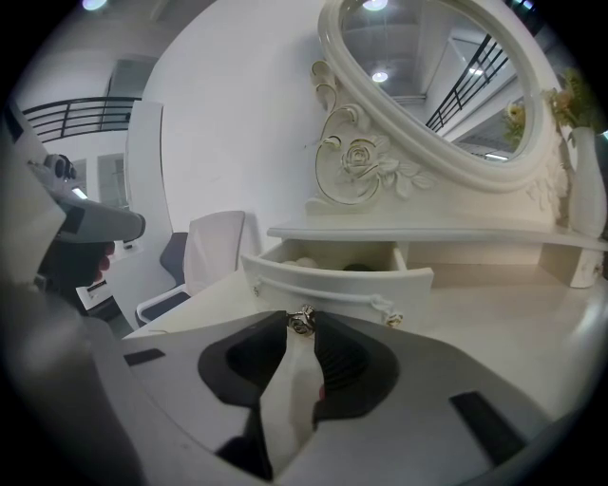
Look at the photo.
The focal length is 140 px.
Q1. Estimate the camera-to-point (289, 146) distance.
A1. 315 mm

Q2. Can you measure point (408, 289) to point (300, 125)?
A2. 377 mm

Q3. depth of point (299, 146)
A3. 305 mm

